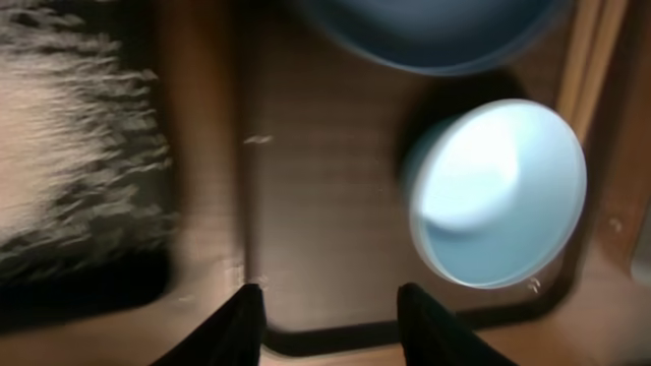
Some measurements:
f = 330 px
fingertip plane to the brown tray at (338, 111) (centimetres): 14.2
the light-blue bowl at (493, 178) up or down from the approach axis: down
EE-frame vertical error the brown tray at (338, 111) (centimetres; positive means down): -2.0
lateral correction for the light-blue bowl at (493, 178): right
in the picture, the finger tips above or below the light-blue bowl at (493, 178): below
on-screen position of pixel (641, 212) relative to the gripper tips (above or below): above
